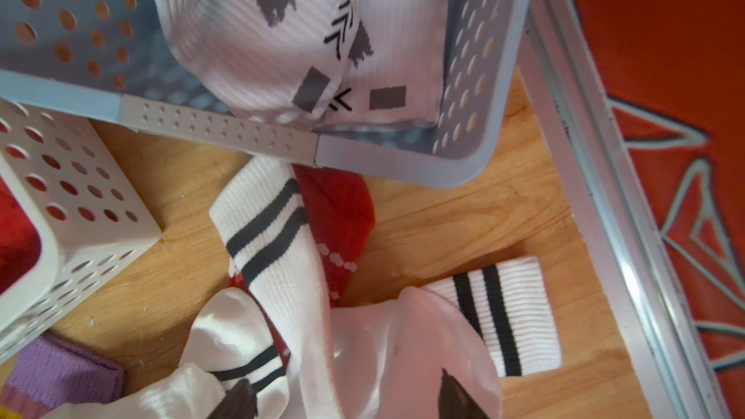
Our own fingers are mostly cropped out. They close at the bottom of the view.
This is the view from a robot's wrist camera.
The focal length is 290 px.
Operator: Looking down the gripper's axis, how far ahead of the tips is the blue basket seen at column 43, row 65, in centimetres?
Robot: 9.0 centimetres
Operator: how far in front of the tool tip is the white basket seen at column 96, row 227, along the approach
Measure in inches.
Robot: 2.6 inches
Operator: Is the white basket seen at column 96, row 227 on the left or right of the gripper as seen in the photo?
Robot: left
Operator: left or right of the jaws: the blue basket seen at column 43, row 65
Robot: left
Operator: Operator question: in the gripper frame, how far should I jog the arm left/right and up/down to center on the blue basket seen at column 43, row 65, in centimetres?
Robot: 14.4 centimetres left, then 9.0 centimetres up
